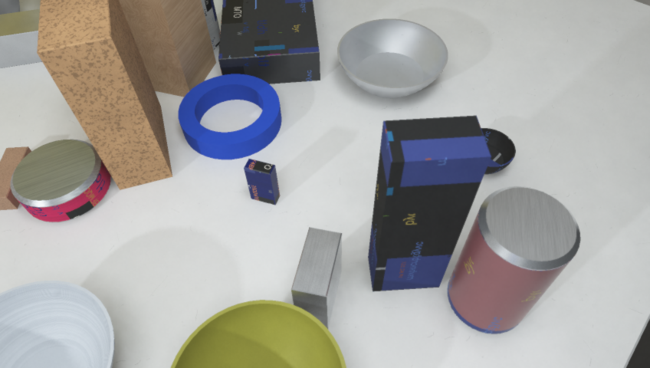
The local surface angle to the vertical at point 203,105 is 0 degrees.
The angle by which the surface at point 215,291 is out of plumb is 90 degrees.
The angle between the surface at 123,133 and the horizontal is 90 degrees.
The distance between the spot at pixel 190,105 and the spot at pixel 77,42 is 7.0 inches.
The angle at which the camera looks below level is 53 degrees.
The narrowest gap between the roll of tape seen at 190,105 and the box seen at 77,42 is 0.8 inches.
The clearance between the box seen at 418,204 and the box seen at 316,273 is 1.0 inches.
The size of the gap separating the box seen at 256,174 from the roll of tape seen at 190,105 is 1.9 inches.
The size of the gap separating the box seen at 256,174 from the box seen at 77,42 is 3.6 inches.
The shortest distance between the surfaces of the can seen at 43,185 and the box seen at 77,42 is 0.3 inches.
